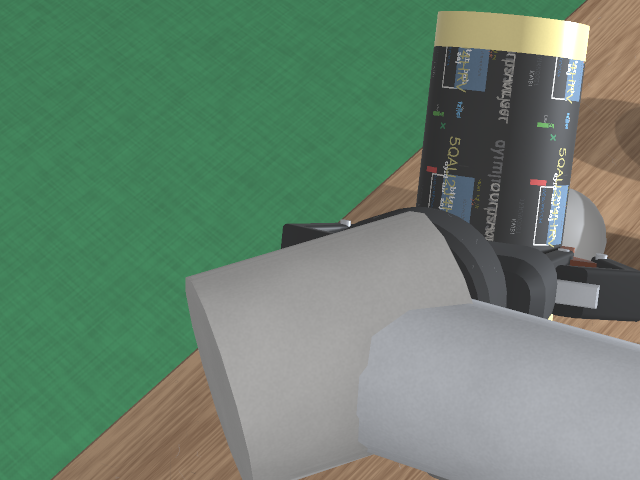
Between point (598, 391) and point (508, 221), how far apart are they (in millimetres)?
259

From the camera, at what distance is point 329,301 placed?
1.003 feet

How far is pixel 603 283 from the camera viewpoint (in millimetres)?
476

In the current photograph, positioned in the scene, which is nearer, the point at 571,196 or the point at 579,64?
the point at 579,64

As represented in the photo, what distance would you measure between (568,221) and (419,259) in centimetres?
51.3

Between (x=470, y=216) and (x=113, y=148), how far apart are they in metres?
1.431

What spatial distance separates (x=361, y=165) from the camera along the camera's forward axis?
1905 millimetres

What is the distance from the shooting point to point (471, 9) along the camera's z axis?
208.2cm

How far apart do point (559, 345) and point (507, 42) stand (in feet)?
0.852

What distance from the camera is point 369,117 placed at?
6.416 feet

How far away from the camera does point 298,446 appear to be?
1.001ft

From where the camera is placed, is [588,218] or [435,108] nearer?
[435,108]

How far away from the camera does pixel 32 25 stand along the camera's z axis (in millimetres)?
2050

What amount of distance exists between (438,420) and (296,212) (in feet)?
5.133

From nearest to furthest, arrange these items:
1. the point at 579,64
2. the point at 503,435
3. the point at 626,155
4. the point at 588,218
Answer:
the point at 503,435 → the point at 579,64 → the point at 588,218 → the point at 626,155

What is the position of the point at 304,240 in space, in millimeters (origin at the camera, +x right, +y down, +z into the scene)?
(-6, 0, 509)

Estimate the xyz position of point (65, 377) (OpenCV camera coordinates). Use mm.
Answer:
(-337, 182, 1705)

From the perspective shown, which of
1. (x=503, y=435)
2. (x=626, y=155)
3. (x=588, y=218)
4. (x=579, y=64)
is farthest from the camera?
(x=626, y=155)

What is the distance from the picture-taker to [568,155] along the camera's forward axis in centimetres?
55.0

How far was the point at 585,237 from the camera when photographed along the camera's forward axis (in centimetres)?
80.9

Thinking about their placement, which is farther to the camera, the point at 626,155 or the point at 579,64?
the point at 626,155

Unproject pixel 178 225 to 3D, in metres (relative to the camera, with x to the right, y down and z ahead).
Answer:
(-0.203, -0.021, 1.842)

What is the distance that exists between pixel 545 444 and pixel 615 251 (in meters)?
0.610
